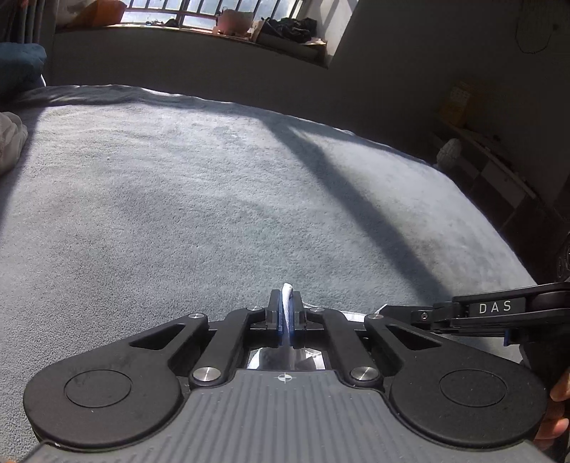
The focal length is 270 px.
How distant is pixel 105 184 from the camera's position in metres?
0.22

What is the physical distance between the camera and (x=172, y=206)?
228 mm

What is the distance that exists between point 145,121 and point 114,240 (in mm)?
256

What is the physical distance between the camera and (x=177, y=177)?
264 mm

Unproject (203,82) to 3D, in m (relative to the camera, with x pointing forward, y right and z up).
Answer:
(1.006, -0.365, 0.671)

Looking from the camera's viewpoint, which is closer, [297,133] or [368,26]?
[297,133]

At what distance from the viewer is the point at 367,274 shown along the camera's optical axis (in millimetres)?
251

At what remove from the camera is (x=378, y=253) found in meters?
0.28

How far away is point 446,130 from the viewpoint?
118.0 centimetres

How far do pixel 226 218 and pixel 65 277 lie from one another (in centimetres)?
15.1

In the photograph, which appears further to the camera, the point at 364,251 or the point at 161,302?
the point at 364,251

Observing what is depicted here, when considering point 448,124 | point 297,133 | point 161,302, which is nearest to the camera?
point 161,302

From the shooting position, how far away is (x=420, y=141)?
1.35 meters

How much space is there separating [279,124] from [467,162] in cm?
108.6

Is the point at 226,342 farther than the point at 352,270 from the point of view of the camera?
No

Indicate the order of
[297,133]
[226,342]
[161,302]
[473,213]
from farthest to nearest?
[473,213] > [297,133] > [161,302] > [226,342]

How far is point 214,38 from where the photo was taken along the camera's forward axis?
896mm

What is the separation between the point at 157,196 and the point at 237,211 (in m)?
0.08

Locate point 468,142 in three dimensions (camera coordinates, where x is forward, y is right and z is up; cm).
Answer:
(107.6, 93.3, 46.8)

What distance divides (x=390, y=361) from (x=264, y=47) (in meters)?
1.29

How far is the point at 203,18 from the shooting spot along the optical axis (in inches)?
49.08

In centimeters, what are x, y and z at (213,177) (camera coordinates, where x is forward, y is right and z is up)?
(28.8, -8.2, 6.4)

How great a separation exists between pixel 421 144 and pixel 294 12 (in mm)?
1227
